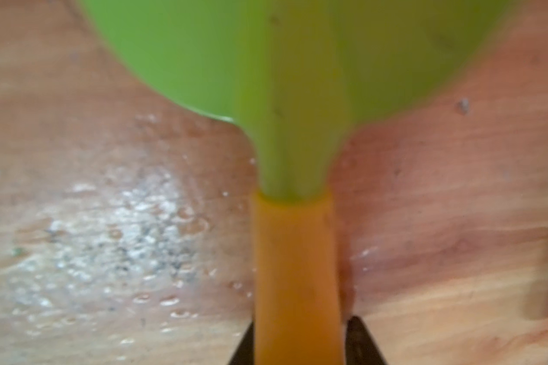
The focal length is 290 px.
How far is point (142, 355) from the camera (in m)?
0.09
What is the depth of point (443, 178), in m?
0.08
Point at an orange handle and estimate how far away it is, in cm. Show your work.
Location: (299, 329)
Edge pixels: (255, 314), (340, 312)
Apparent span = √((340 - 255)² + (314 - 312)²) = 85 px
True span ≈ 1.9 cm
Distance from the camera = focal length × true span / apparent span = 290 × 1.9 / 85 = 6.5 cm
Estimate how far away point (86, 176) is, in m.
0.06
